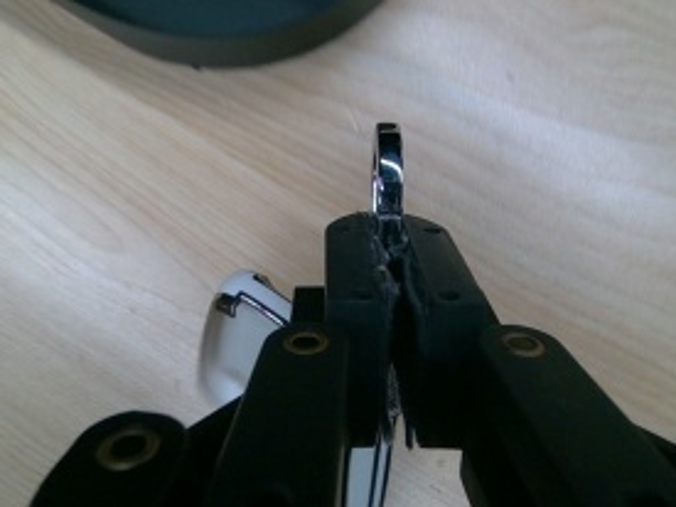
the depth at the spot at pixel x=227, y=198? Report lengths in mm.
186 mm

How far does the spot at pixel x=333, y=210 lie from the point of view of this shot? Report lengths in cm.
18.6 cm

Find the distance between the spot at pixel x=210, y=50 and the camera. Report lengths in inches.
6.5 in

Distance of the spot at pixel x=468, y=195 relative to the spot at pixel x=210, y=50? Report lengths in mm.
98 mm

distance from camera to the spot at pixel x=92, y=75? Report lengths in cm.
18.5 cm

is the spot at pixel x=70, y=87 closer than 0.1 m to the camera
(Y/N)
N

